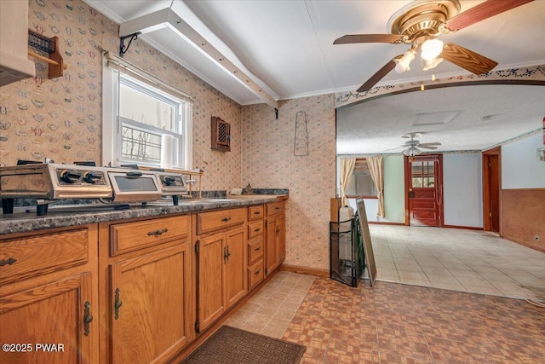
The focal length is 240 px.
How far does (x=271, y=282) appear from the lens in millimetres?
2799

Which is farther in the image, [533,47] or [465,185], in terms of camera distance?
[465,185]

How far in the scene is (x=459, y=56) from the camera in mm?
1633

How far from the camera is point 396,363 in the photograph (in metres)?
1.50

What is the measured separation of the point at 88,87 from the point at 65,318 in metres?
1.38

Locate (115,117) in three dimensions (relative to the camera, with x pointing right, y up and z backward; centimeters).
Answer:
(-114, 47, -174)

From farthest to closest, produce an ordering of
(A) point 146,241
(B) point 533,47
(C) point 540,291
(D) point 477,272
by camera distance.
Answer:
1. (D) point 477,272
2. (C) point 540,291
3. (B) point 533,47
4. (A) point 146,241

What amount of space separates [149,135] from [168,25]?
94 centimetres

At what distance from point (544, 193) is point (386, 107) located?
348cm

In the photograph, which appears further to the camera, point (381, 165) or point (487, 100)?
point (381, 165)

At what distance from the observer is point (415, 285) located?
272 cm

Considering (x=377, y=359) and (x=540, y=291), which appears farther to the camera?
(x=540, y=291)

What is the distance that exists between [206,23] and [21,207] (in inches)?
64.7

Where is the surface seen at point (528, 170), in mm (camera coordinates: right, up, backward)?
(4914, 213, -4605)

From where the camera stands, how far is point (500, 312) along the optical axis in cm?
212

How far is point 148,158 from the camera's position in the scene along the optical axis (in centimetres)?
212

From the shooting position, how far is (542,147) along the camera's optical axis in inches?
166

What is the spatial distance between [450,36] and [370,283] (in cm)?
251

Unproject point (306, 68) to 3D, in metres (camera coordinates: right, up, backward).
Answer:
(0.36, 1.18, -2.50)

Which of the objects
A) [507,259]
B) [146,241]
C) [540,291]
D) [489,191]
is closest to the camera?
[146,241]

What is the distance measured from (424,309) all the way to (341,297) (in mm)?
719

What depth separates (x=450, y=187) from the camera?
6.71 m

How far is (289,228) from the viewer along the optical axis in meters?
3.18
